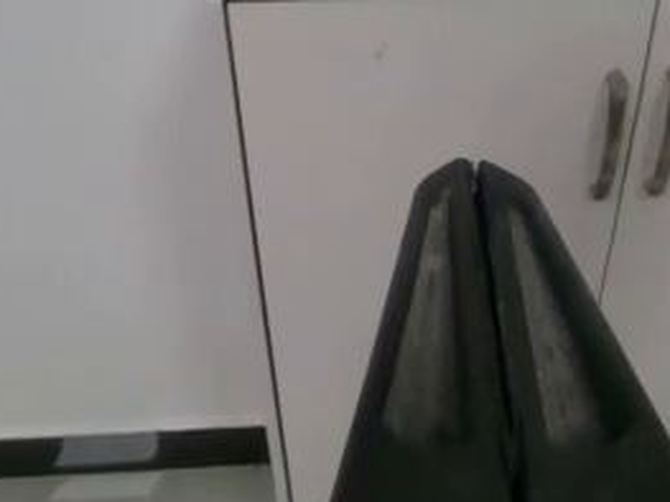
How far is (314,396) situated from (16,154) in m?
0.357

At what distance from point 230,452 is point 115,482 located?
0.139m

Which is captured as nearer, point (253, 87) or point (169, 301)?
point (253, 87)

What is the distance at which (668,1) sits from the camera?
16.70 inches

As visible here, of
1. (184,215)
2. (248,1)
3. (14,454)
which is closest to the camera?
(248,1)

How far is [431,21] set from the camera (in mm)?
429

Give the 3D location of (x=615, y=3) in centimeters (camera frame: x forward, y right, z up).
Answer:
(42.3, 14.8, 13.0)

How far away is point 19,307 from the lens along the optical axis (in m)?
0.869

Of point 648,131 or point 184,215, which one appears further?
point 184,215

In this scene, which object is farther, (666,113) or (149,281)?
(149,281)

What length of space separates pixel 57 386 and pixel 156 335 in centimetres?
13.7

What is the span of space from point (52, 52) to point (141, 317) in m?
0.299

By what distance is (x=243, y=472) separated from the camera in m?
1.019

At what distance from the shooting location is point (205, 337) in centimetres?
90.5

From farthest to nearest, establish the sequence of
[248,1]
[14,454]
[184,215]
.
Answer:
[14,454]
[184,215]
[248,1]

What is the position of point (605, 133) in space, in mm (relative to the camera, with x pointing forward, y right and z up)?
(474, 159, 69)

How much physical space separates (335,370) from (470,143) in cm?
20.4

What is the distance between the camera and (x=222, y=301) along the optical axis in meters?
0.871

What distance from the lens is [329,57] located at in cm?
44.0

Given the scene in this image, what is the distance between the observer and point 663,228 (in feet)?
1.720

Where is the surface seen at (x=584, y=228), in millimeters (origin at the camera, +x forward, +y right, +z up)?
(516, 159, 15)

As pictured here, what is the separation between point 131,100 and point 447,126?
35.2 cm

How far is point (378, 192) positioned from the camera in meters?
0.496
